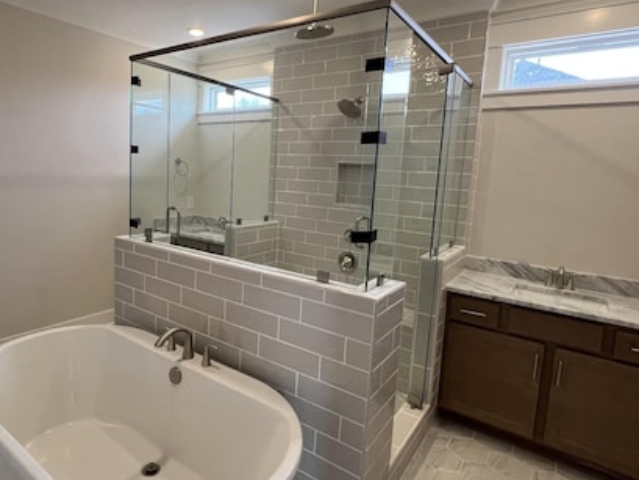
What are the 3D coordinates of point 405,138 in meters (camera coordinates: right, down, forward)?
(0.49, -0.62, 2.44)

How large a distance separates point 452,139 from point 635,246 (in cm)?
116

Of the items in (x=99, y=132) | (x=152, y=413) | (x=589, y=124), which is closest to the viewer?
(x=152, y=413)

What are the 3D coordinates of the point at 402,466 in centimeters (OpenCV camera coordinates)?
(40, 116, 218)

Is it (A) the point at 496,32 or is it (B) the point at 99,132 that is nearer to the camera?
(A) the point at 496,32

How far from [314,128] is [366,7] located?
1466 mm

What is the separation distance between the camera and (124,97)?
3.32 metres

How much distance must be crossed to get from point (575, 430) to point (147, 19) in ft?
12.8

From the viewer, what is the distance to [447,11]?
2.67 meters

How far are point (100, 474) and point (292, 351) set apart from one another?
3.51 feet

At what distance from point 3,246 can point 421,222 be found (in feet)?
9.89

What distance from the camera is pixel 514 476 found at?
2303mm

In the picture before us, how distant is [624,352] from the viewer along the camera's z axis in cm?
220

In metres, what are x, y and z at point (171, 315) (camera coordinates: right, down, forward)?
(-0.86, 0.42, 2.17)

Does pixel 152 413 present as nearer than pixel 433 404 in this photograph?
Yes

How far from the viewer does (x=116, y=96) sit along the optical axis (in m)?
3.26

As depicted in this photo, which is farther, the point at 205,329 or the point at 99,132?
the point at 99,132

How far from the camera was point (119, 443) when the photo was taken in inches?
77.5

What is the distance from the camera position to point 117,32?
3125 mm

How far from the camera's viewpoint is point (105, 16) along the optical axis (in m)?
2.82

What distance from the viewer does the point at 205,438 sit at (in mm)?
1797

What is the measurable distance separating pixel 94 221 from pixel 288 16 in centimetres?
238

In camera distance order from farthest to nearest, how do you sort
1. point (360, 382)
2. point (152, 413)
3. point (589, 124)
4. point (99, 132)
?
point (99, 132)
point (589, 124)
point (152, 413)
point (360, 382)
